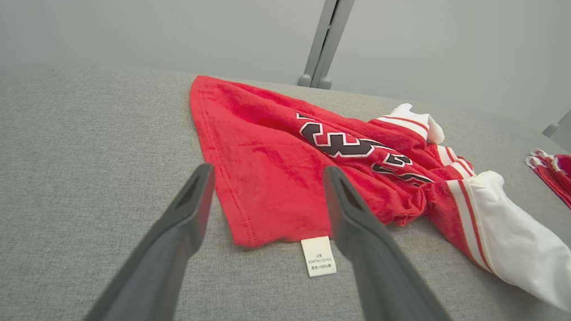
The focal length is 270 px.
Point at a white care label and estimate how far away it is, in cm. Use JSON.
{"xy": [319, 254], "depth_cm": 23.1}
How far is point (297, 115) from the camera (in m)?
0.317
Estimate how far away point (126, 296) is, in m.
0.058
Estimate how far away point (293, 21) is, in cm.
71.8
